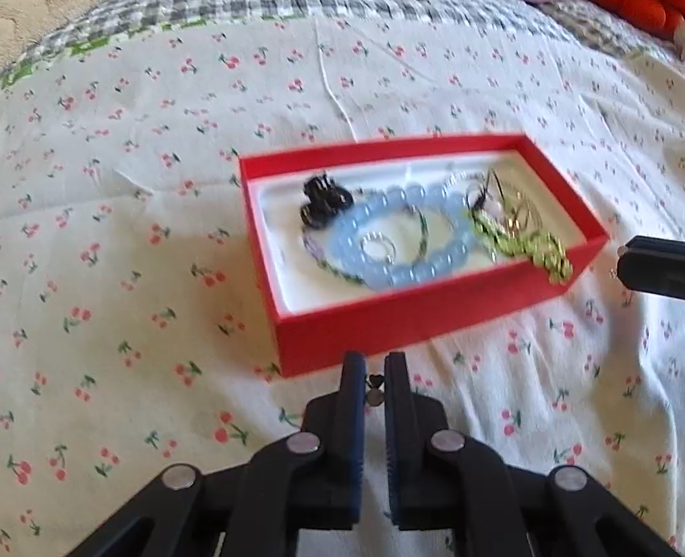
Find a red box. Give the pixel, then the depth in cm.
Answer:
(422, 320), 17.4 cm

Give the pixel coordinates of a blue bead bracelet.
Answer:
[400,246]

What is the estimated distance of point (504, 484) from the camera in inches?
2.56

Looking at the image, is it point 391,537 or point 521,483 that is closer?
point 521,483

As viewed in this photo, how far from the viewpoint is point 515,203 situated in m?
0.217

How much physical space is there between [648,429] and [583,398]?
4.8 centimetres

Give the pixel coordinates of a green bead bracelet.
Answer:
(526, 249)

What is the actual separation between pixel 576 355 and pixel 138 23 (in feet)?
1.529

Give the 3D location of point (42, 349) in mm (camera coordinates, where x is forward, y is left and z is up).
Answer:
(168, 162, -39)

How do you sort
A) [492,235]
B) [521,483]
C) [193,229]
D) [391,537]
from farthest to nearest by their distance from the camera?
1. [193,229]
2. [492,235]
3. [391,537]
4. [521,483]

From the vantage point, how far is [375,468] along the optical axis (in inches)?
6.41

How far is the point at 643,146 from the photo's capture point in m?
0.325

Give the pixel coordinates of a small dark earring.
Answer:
(374, 385)

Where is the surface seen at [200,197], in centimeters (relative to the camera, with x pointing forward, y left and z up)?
(23.2, 8.8, 4.9)

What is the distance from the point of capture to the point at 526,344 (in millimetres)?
199

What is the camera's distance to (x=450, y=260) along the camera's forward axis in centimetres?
17.8

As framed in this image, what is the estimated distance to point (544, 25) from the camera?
16.98 inches

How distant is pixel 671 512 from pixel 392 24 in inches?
17.68

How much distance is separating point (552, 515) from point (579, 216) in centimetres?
18.6

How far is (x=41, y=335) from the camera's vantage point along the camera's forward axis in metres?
0.172

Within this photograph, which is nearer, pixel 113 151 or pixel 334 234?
pixel 334 234
